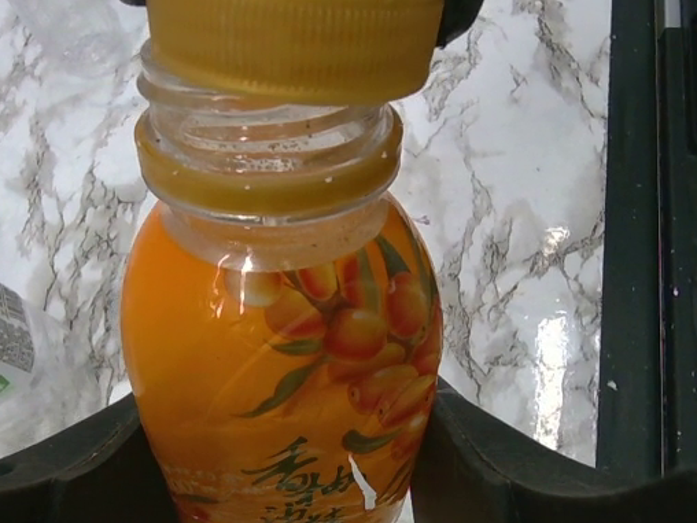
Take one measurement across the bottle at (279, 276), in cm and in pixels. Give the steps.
Physical size ≈ 5.2 cm
Edges: (125, 276), (432, 276)
Apparent size = 432 − 125 = 307 px
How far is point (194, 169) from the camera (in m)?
0.069
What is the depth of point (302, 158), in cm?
6.8
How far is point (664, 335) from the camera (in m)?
0.299
